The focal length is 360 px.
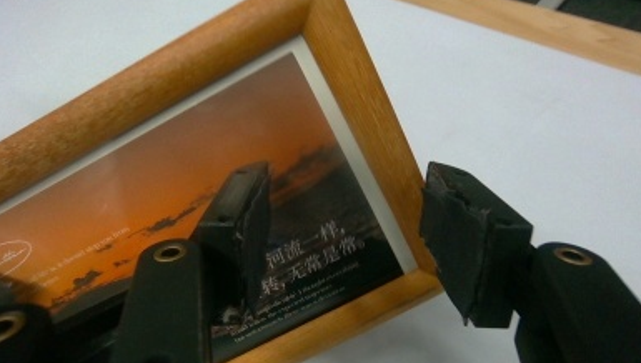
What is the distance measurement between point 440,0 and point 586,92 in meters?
0.18

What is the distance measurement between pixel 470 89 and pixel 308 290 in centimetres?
20.5

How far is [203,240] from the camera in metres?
0.07

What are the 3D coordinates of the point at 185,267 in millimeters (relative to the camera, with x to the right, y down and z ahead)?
(-24, 15, 65)

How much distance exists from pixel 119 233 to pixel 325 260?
70 millimetres

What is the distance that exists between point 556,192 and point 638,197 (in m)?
0.04

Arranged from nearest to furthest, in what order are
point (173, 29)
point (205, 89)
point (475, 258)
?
point (475, 258) → point (205, 89) → point (173, 29)

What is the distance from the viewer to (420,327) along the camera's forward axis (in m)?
0.18

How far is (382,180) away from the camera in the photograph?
0.392 feet

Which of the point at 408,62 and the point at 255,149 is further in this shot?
the point at 408,62

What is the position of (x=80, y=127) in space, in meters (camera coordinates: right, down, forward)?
(-0.064, -0.014, 0.094)

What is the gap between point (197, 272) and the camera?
6.3 centimetres

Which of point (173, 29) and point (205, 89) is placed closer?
point (205, 89)

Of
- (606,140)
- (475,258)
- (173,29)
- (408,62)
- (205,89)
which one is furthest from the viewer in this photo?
(173,29)

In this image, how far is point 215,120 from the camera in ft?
0.35

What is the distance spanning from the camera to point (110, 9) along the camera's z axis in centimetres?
37.5

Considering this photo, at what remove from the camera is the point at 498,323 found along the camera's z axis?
0.08 m

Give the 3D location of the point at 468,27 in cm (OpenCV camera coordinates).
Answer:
(12.7, -13.2, 30.9)

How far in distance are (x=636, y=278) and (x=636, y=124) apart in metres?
0.11

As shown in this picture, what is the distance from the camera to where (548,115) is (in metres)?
0.25

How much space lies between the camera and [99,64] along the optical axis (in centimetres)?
32.1

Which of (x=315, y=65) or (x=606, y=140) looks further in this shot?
(x=606, y=140)

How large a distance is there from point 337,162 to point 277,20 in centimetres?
4.6
